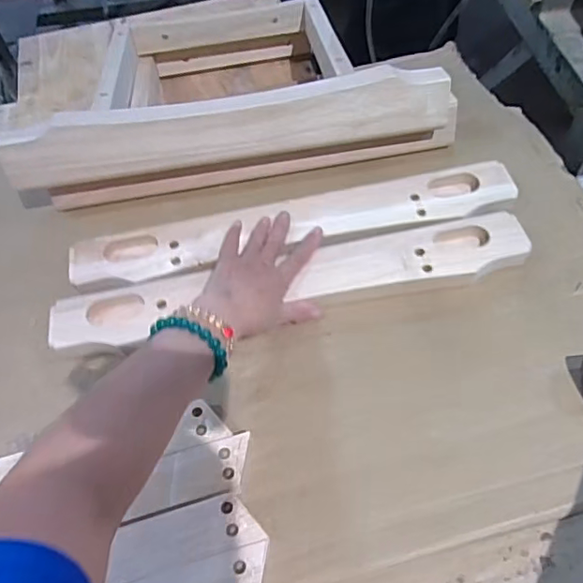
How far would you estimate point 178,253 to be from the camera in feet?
1.895

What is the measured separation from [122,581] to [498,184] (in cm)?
52.2

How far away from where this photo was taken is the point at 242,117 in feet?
1.847

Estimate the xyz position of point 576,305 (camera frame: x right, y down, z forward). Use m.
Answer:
(0.281, 0.013, 0.534)

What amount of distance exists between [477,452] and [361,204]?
283 millimetres

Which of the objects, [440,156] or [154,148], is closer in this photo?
[154,148]

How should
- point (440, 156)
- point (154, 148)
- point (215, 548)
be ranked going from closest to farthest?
point (215, 548)
point (154, 148)
point (440, 156)

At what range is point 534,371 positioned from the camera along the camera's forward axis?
0.502m

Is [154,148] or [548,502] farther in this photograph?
[154,148]

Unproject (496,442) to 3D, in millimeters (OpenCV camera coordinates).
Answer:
(179, 133, 475)

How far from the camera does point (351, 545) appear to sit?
1.442ft

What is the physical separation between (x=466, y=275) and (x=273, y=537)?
0.304m

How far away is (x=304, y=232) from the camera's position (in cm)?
57.8

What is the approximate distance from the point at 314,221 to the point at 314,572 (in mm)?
338

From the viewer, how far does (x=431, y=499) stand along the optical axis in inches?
17.94

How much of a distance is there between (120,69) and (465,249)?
0.473 m

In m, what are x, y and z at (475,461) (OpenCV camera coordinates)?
(0.159, 0.147, 0.469)

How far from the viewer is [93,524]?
0.272 m

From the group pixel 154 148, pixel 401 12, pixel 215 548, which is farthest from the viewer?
pixel 401 12

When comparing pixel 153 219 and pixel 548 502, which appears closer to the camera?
pixel 548 502

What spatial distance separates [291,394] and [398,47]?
86.3cm

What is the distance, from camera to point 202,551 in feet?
1.377

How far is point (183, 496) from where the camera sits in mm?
445
